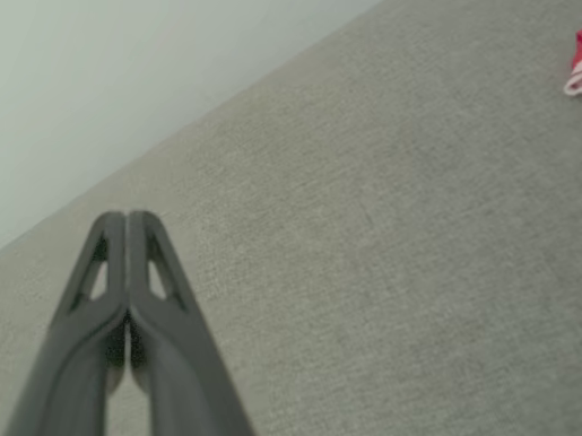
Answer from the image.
**Give me the range from the camera to the surface at (66, 200). Measure in cm. Tell me briefly.**
Depth: 74.0 cm.

**Can you tell if the surface at (566, 177) is closer to the camera than the surface at (67, 12)? (Y/N)**
Y

**The surface at (24, 113) vs the surface at (489, 253): how much deeper into the scene is the first? Measure in cm. Tell me briefly.**
It's 39.6 cm farther away.

**How far is the surface at (543, 133) from me, looking through this camera? Measure in cm. Tell me briefly.**
About 28.4 cm.

**does the surface at (199, 385) sit further than 10 cm away from the lens
(Y/N)**
N

**What distance separates the surface at (66, 200) from the surface at (566, 177)? Measure in cm. Tell me briefly.**
It comes to 63.9 cm.

